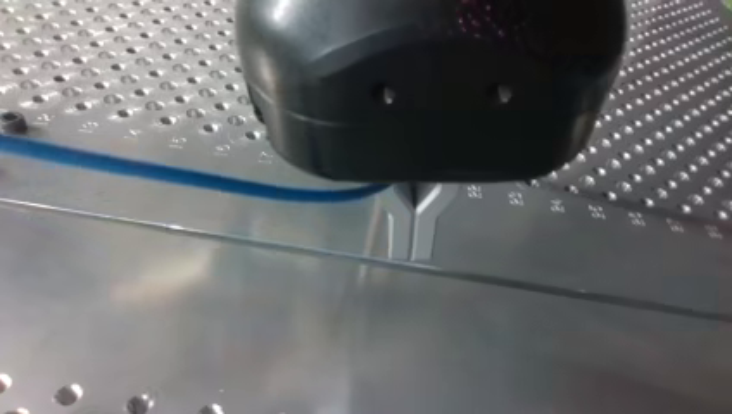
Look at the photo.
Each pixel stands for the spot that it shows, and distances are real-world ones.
> distance point column 534, row 382 and point column 677, row 64
A rough figure will do.
344 mm
> what is distance of point column 301, row 394 to the camera
A rough figure will do.
160 mm
> At what distance from the camera does point column 677, row 64 appear? A rough figure will do.
409 mm
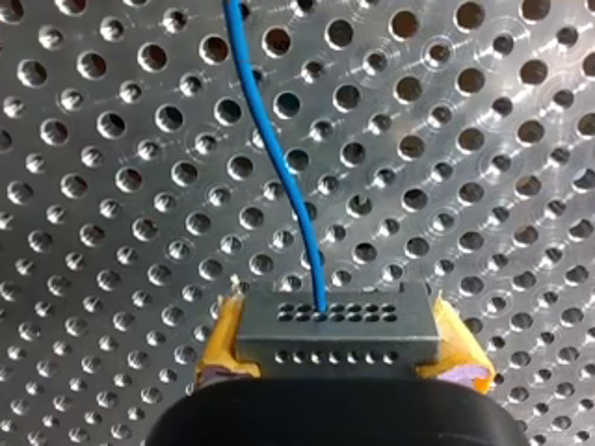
> distance point column 346, row 82 and point column 296, row 23
A rough figure will do.
24 mm
> what is distance of point column 398, row 129 to the camera
A rough figure will do.
190 mm
> At what distance from the camera does point column 296, row 23 appear? A rough figure will do.
177 mm
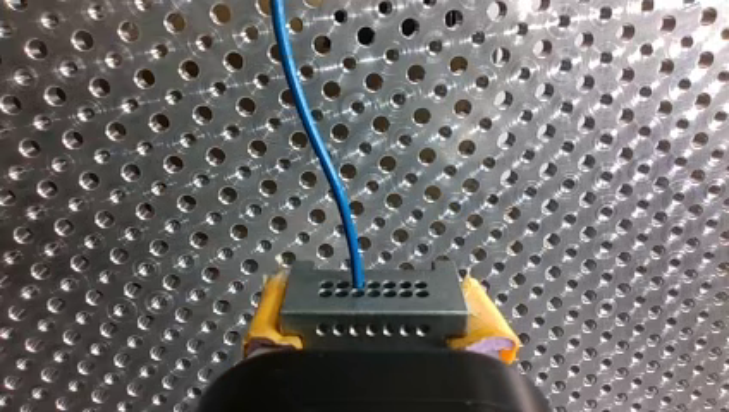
> distance point column 4, row 232 and point column 141, row 67
A rough figure will do.
108 mm
> what is distance of point column 609, row 239 to the camera
A rough figure will do.
283 mm
> At what distance from the camera does point column 141, row 67 appear? A rough figure will do.
229 mm
